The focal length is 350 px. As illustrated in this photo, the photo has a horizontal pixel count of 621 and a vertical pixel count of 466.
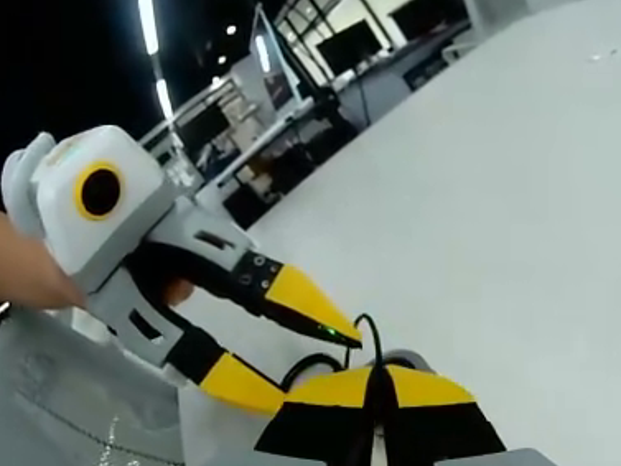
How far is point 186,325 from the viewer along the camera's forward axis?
15.2 cm

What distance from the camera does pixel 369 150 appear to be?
0.54 m

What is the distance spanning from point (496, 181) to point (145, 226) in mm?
246

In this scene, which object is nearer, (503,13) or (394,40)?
(503,13)

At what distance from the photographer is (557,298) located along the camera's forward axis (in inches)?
5.14

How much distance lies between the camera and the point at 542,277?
0.479 feet

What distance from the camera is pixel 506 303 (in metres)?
0.15

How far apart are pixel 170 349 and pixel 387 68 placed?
2095 mm

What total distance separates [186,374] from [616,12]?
2.588 ft

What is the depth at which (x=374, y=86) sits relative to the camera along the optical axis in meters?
1.94

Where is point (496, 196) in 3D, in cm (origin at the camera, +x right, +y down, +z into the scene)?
(13.5, -2.5, 22.7)

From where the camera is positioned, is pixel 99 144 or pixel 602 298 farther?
pixel 99 144

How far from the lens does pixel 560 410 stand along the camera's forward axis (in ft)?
0.30

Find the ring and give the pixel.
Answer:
(420, 361)

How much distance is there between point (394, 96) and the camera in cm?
193.9

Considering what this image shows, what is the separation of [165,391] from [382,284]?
0.26 metres

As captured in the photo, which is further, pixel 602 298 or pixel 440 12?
pixel 440 12

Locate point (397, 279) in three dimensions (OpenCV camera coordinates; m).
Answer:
(0.059, 0.032, 0.231)
